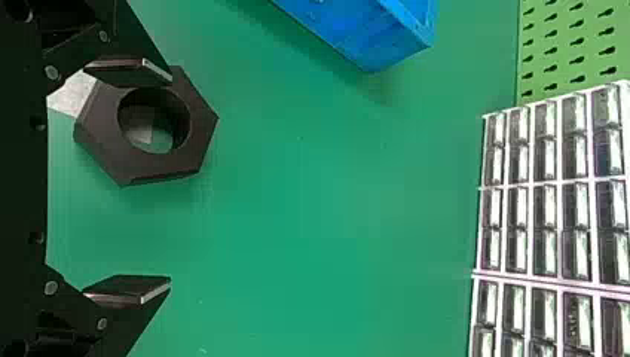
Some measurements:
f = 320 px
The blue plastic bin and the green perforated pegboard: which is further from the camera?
The green perforated pegboard.

